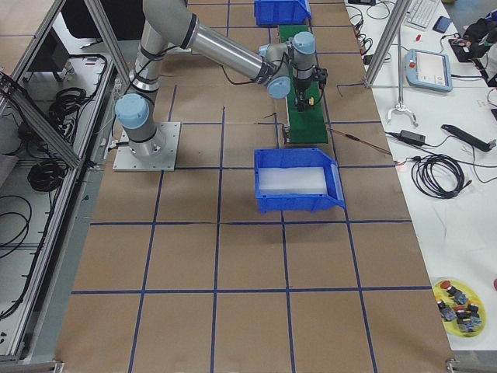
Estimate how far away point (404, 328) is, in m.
0.88
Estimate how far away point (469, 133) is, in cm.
134.6
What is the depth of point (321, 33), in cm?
162.3
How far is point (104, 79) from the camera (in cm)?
240.3
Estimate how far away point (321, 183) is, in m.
1.10
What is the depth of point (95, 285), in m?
0.95
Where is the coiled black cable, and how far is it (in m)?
(436, 176), 1.231 m
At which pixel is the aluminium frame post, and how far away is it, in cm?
(398, 15), 109.8 cm
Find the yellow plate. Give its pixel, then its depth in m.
(460, 303), 0.968 m
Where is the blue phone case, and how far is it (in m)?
(443, 22), 1.855 m
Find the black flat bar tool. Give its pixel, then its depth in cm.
(456, 132), 134.6 cm
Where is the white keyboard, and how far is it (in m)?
(420, 15), 1.770 m
